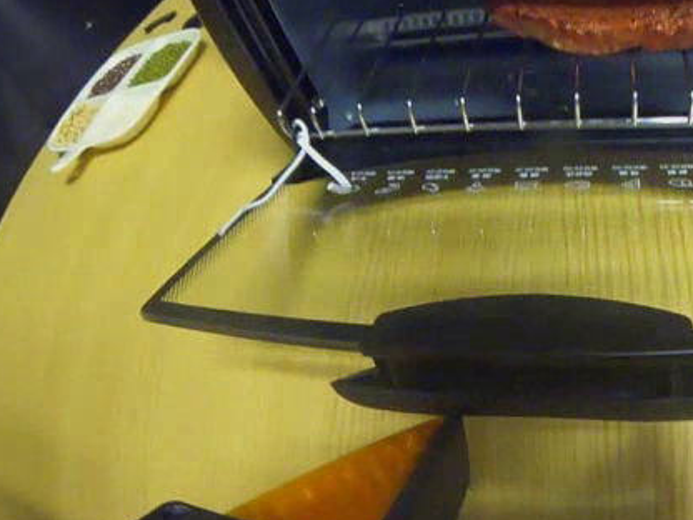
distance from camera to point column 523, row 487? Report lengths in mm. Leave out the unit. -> 190
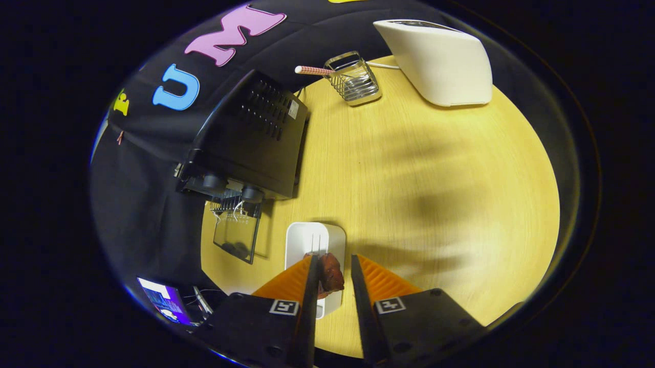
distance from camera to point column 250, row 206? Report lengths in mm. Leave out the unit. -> 298
